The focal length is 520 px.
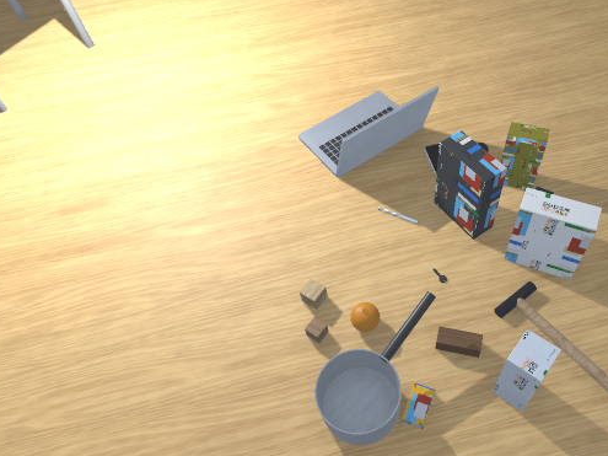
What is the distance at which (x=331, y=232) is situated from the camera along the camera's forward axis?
135.4 centimetres

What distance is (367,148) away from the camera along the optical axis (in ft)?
4.604

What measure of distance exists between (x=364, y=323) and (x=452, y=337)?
19.4 centimetres

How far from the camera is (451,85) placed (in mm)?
1616

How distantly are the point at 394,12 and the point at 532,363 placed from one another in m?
1.413

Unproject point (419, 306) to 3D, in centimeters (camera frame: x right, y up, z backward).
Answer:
(24.1, -16.3, -106.4)

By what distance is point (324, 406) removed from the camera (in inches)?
42.91

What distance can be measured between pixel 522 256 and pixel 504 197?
21.2 cm

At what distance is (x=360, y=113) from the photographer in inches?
62.26

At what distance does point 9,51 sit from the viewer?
2046 millimetres

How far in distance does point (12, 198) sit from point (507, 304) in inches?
54.63

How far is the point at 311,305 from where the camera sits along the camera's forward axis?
123.1 cm

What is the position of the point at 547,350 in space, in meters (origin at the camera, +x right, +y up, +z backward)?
(0.443, -0.223, -0.905)

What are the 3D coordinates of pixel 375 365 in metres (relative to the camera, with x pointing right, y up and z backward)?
(0.153, -0.293, -1.096)

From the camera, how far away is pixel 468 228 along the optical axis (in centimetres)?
126.5

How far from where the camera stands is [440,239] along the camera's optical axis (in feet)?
4.239
